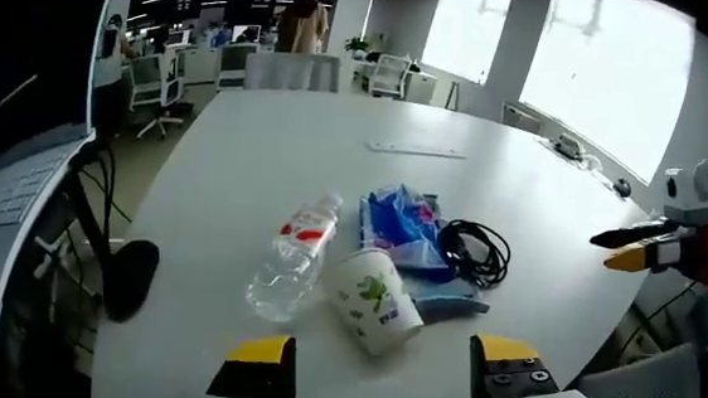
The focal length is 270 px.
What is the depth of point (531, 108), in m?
2.457
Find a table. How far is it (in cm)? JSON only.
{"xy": [287, 151], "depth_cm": 49.6}
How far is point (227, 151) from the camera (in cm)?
45.1
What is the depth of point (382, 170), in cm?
51.9
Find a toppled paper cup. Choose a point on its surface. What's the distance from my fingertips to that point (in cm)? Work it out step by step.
Where the fingertips would meet: at (378, 326), depth ≈ 12.4 cm
Toppled paper cup: at (373, 299), depth ≈ 20.8 cm
Forward = object depth - fingertip depth = 20.8 - 12.4 = 8.4 cm
Right of the fingertips ≈ -0.5 cm
Down from the fingertips ≈ 1.0 cm
Straight-line distance = √(forward² + right² + down²) = √(8.4² + (-0.5)² + 1.0²) = 8.5 cm
